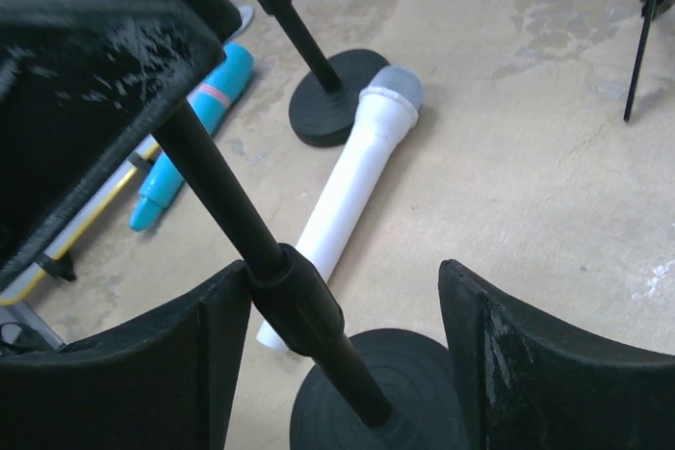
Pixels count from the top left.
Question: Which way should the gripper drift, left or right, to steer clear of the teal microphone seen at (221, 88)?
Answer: right

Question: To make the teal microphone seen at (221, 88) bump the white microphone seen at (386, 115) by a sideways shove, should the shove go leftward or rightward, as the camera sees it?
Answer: rightward

